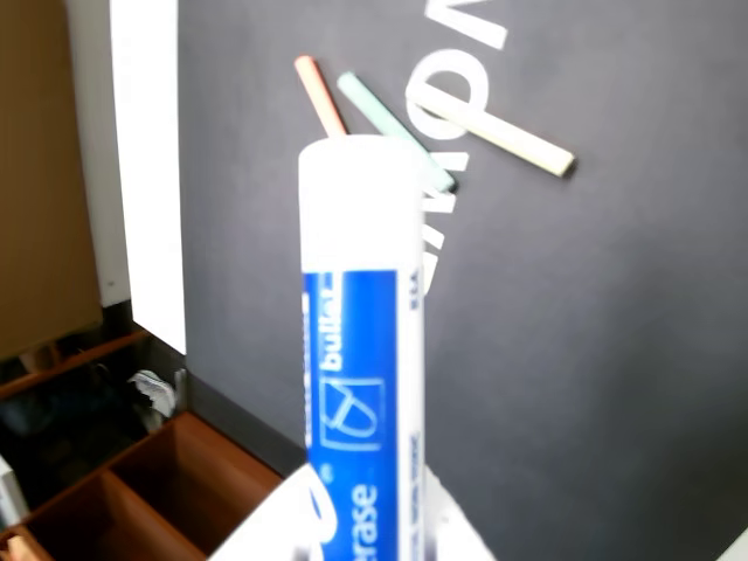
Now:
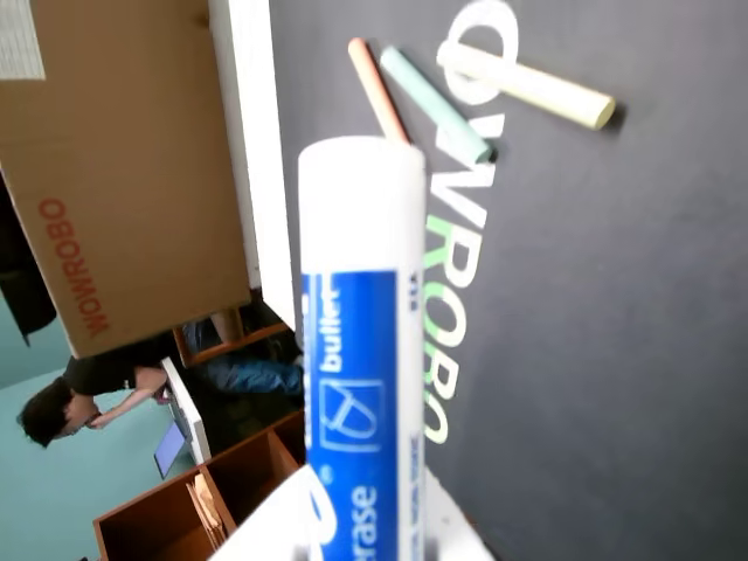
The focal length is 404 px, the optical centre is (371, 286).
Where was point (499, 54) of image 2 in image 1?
[466, 100]
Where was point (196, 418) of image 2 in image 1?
[5, 471]
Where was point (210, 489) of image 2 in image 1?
[35, 551]
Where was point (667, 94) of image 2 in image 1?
[612, 154]
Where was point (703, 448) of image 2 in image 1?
[625, 420]
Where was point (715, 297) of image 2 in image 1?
[638, 307]
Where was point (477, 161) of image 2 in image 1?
[441, 191]
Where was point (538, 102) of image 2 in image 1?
[508, 148]
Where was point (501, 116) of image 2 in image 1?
[465, 154]
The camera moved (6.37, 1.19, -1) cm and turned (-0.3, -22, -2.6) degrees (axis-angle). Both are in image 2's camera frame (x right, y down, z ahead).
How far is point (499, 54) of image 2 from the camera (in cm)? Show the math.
Same point in image 1: (466, 100)
Lens distortion: small
Without the rotation = (466, 100) rotated by (0.3, 22, 2.6) degrees = (668, 70)
Shift in x = 668 - 499 = 169 px
Pixels from centre = 668 - 371 = 297 px
Depth = (focal length * move right - pixels from centre * move ahead) / shift = (404 * 6.37 - 297 * (-1)) / 169 = (2573.48 - (-297)) / 169 = 2870.48 / 169 = 17.0 cm
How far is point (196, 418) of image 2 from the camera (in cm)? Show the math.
Same point in image 1: (5, 471)
Lens distortion: too large to triangulate
Depth by eye ~ 159.0 cm
